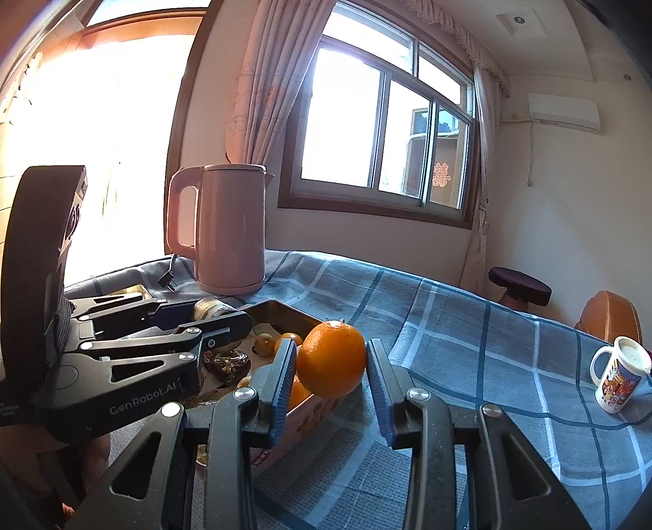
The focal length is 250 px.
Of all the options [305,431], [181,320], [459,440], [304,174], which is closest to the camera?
[459,440]

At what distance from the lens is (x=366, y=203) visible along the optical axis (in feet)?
4.653

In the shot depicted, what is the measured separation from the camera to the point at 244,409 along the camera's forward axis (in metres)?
0.071

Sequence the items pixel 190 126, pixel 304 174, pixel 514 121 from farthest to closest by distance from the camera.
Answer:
pixel 514 121 > pixel 304 174 > pixel 190 126

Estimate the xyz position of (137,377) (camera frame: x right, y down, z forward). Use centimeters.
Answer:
(-7.4, 3.7, 7.0)

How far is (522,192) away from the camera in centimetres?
177.3

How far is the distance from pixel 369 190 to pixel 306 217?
47.3cm

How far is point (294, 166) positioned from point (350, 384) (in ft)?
3.995

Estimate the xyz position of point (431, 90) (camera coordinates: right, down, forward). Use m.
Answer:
(0.791, -1.463, 1.386)

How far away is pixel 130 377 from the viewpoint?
0.068 meters

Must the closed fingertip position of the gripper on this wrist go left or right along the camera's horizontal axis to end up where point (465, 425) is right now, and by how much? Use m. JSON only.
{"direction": "right", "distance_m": 0.044}

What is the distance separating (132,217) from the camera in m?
0.845

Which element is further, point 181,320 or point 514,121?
point 514,121

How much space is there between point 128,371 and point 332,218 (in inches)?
52.30

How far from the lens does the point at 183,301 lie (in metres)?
0.156

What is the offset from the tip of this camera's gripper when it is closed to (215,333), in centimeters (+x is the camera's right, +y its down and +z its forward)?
(-6.6, -0.6, 0.2)

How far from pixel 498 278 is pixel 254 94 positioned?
2.033 meters

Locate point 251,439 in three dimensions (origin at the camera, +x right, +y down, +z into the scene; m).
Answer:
(-0.024, 0.049, 0.064)

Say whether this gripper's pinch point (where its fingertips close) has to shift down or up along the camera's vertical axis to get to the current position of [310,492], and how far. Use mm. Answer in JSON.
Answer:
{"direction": "down", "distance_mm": 115}

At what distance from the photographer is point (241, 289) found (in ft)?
1.404

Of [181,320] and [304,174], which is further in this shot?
[304,174]

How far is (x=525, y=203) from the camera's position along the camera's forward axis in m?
1.762

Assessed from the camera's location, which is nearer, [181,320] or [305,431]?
[181,320]

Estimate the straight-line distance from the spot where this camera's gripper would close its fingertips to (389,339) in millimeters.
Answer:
231

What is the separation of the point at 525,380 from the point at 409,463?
9.16 inches

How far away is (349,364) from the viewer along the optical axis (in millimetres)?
110

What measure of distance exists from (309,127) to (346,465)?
4.606 ft
